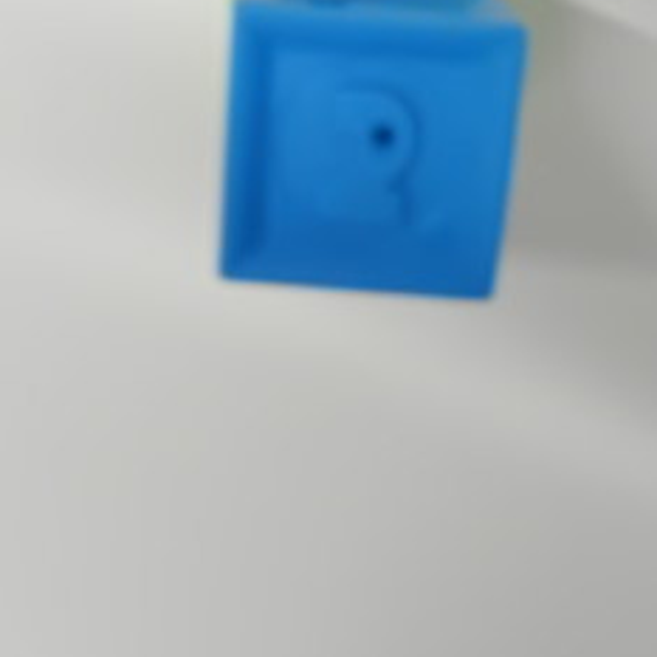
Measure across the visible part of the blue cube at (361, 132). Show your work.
Actual size ~ 5.3 cm
Endpoints: (228, 121), (515, 145)
Apparent size = sqrt((515 - 228)**2 + (145 - 121)**2) = 288 px
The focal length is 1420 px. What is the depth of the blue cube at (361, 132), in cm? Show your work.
Depth = focal length * actual size / apparent size = 1420 * 5.3 / 288 = 26.1 cm
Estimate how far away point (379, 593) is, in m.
0.406
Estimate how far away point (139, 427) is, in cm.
39.1
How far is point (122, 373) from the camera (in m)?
0.387
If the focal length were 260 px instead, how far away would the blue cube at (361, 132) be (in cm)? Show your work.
Depth = focal length * actual size / apparent size = 260 * 5.3 / 288 = 4.8 cm
